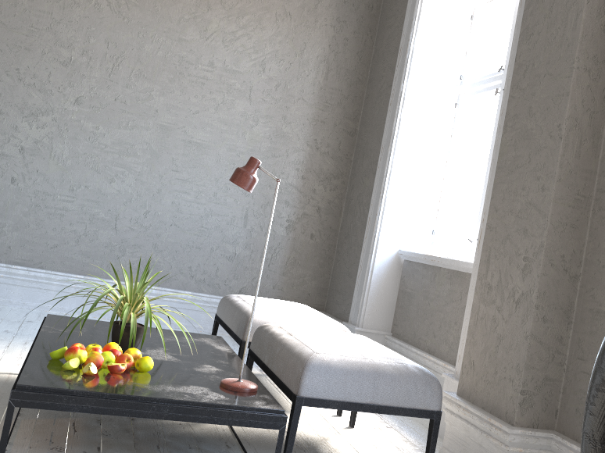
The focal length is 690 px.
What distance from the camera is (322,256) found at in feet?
18.6

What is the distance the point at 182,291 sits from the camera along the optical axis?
5.32 metres

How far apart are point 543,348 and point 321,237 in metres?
3.06

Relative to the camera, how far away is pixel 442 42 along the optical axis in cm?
493

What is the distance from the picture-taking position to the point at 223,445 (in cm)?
280

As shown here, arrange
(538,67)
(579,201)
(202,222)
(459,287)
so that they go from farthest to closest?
(202,222) > (459,287) > (538,67) > (579,201)

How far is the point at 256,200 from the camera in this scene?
18.0 ft

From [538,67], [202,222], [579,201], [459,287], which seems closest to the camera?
[579,201]

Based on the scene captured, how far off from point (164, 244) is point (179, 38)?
1.56 meters

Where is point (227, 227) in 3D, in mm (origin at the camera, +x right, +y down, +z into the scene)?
(-583, 7, 5438)

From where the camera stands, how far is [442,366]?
4060 millimetres

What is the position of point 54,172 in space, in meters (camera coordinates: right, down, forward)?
(-1.77, -0.39, 5.08)

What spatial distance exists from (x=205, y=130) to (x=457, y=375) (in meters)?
2.84

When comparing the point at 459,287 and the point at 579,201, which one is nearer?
the point at 579,201

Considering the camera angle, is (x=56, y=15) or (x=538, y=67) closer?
(x=538, y=67)

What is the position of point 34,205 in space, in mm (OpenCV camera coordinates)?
(-1901, -156, 5054)

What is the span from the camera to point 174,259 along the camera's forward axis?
17.5ft

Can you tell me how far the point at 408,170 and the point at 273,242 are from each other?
129 centimetres

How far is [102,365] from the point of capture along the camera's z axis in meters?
2.48

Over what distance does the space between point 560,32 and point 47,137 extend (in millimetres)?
3660

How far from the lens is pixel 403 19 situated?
5.18 meters

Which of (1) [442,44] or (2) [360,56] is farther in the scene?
(2) [360,56]

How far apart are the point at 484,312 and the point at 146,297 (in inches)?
56.9
